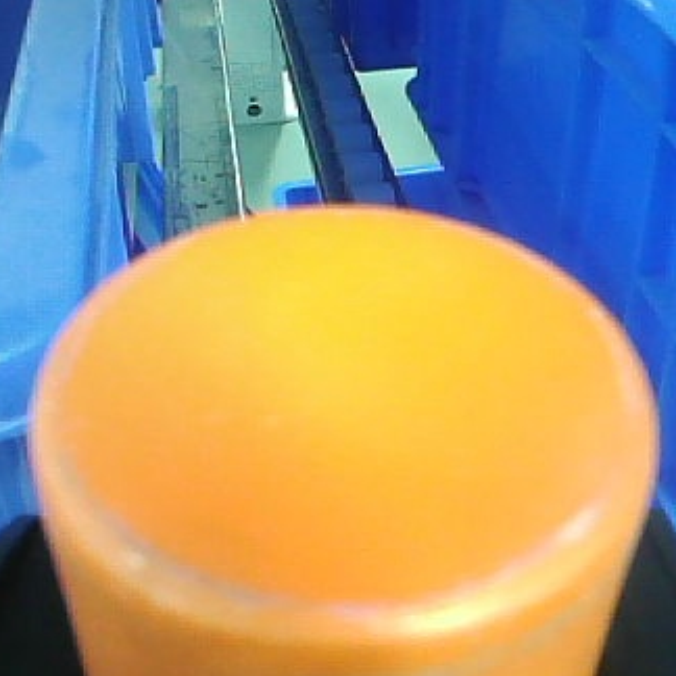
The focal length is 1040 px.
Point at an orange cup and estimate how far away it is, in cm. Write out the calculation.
Pixel: (341, 441)
Opposite edges: (44, 519), (641, 519)
Span in the image = 641 − 44 = 597 px
Physical span ≈ 4.2 cm
Distance = focal length × physical span ÷ span in the image = 1040 × 4.2 ÷ 597 = 7.3 cm
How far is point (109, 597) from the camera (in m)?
0.070
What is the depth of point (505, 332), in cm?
8.2
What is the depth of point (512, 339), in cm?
8.1
